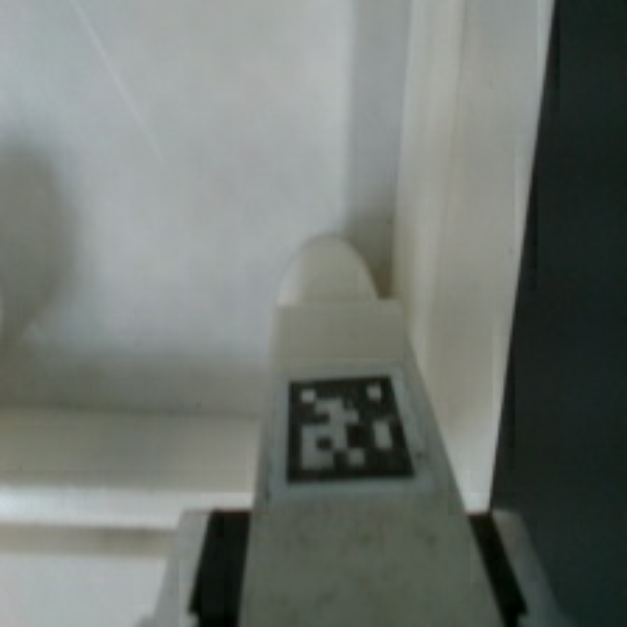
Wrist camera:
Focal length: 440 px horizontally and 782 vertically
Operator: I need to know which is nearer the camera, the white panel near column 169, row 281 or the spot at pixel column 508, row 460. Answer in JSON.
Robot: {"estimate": "white panel near column 169, row 281"}
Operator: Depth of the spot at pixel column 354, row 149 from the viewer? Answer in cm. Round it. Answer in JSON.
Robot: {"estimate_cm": 13}
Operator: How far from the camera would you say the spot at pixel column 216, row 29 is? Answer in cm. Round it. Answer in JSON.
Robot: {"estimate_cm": 12}
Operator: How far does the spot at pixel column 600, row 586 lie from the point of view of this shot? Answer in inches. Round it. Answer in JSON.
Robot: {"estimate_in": 7}
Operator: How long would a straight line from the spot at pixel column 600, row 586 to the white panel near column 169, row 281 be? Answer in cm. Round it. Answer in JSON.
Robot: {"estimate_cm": 17}
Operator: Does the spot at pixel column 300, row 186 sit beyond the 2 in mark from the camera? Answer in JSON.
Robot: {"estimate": true}
